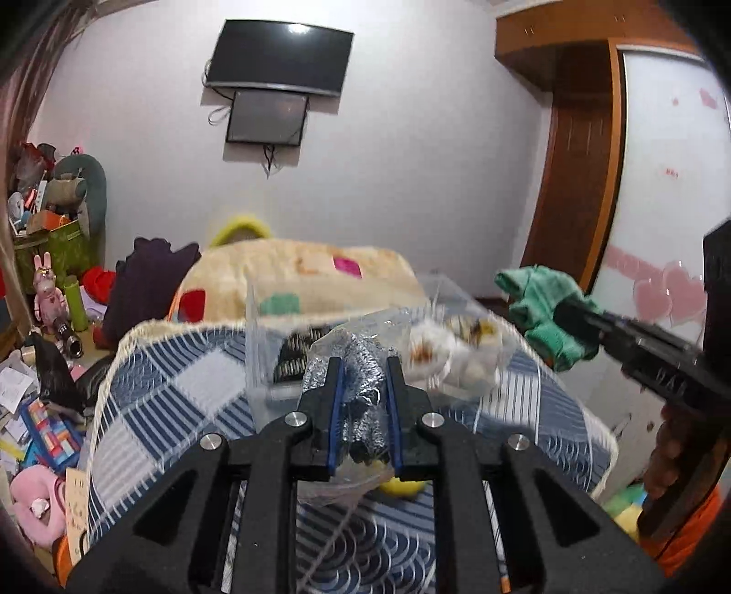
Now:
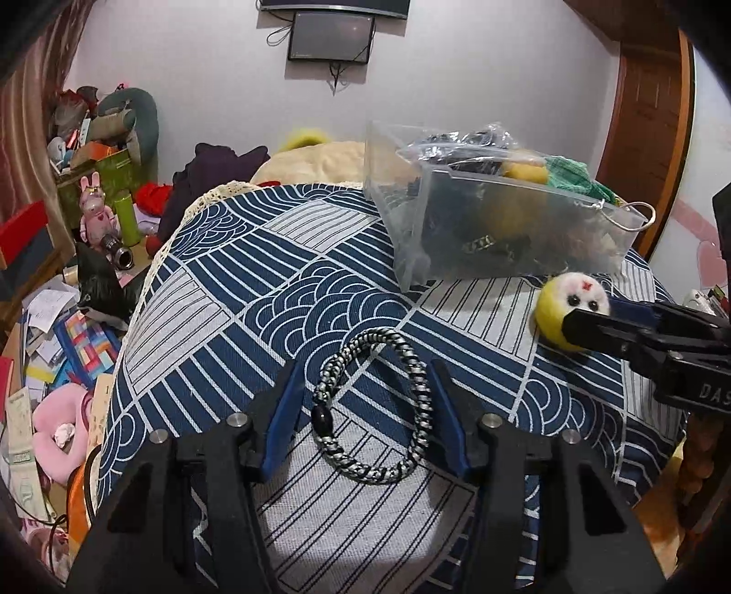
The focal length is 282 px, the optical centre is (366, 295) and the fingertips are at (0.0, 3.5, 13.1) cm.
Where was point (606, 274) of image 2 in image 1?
[477, 399]
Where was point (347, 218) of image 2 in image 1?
[236, 374]
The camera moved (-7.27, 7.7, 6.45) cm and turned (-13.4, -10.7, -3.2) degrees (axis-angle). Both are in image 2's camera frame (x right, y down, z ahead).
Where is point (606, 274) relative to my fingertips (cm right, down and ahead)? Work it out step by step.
In image 1: (477, 399)
Lens distortion: too large to triangulate
Depth ≈ 20.4 cm
Right of the camera ≈ 24.0 cm
Down from the camera ≈ -2.1 cm
From the fingertips = (right, down, depth) − fingertips = (24.0, -2.1, 20.4) − (0.0, 3.5, 13.1) = (24.0, -5.6, 7.3) cm
Between the fingers? no
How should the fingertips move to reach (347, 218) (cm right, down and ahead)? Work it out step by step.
In image 1: (236, 374)
Lens distortion: too large to triangulate
Depth ≈ 23.5 cm
Right of the camera ≈ -1.6 cm
Down from the camera ≈ -6.6 cm
From the fingertips = (right, down, depth) − fingertips = (-1.6, -6.6, 23.5) − (0.0, 3.5, 13.1) = (-1.6, -10.1, 10.4) cm
Between the fingers? no
